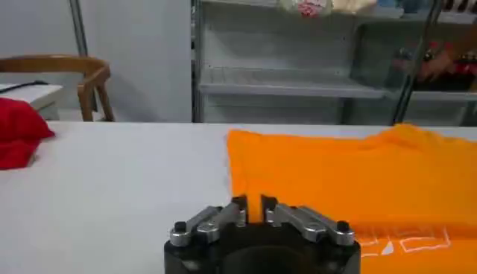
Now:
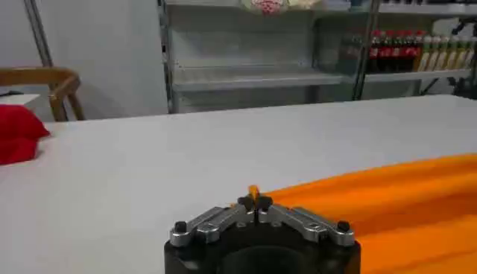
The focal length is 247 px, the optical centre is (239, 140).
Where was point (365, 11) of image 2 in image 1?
[421, 20]
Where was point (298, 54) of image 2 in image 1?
[336, 62]
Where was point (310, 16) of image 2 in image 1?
[353, 22]
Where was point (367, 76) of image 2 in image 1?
[413, 93]
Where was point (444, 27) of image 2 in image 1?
out of view
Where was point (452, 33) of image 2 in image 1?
out of view
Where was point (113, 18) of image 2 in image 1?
[149, 13]
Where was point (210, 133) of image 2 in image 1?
[228, 153]
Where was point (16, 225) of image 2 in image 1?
out of view
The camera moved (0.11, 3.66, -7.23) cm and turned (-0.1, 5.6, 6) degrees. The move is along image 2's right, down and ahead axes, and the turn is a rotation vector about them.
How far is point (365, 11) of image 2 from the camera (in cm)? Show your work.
Same point in image 1: (421, 20)
Lens distortion: small
With the camera's turn undone = (421, 20) rotated by (0.1, -5.6, -6) degrees = (374, 11)
Shift in x = 374 − 365 = 9 px, too small to triangulate
Estimated depth ≈ 115.6 cm
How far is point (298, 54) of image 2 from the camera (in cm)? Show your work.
Same point in image 1: (336, 62)
Lens distortion: small
With the camera's turn undone = (336, 62) rotated by (0.1, -5.6, -6) degrees = (301, 56)
Shift in x = 301 − 298 = 3 px, too small to triangulate
Estimated depth ≈ 160.7 cm
